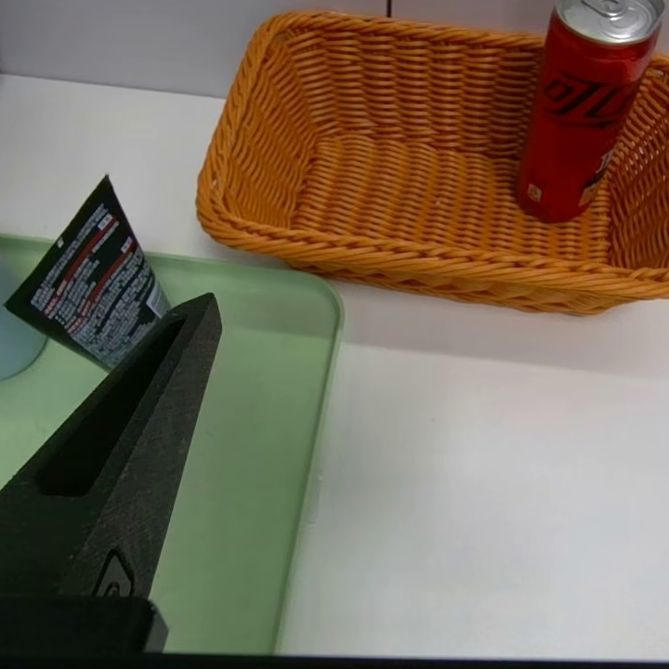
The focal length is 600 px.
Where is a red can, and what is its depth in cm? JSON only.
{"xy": [603, 31], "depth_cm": 30.2}
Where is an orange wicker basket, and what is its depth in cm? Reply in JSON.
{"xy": [356, 184], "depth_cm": 44.1}
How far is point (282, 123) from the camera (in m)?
0.417
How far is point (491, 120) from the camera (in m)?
0.440
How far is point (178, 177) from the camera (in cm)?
45.5
